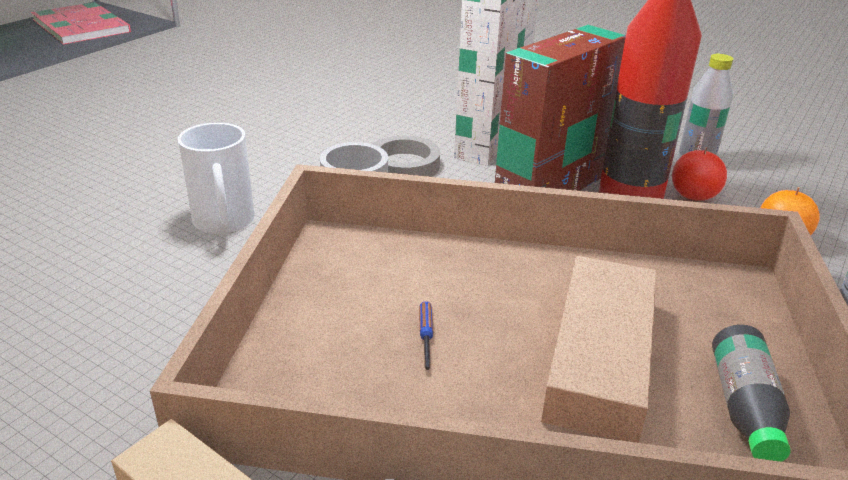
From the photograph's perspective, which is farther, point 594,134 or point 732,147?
point 732,147

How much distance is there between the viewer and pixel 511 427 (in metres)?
0.569

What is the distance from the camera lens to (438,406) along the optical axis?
0.683m

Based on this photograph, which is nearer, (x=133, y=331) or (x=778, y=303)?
(x=133, y=331)

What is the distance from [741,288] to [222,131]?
0.653 metres

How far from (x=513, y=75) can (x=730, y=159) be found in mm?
436

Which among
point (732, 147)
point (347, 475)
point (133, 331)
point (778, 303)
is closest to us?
point (347, 475)

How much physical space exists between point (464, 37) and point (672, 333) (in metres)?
0.485

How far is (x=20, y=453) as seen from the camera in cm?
63.0

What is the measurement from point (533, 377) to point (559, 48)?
421mm

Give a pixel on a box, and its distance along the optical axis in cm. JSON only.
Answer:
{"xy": [558, 109], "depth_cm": 90.9}

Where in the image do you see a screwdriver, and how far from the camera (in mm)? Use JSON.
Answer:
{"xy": [426, 329], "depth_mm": 754}

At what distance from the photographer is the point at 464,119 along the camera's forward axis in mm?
1069

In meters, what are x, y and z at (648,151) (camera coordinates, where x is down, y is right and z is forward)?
(-0.113, 0.286, 0.940)

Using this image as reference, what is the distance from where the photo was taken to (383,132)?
118.1 centimetres

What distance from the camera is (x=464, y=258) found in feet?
2.904

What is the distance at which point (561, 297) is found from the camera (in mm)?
826

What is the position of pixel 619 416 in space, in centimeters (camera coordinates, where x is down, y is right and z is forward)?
(15.3, 16.9, 63.8)

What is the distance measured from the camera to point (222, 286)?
27.93 inches
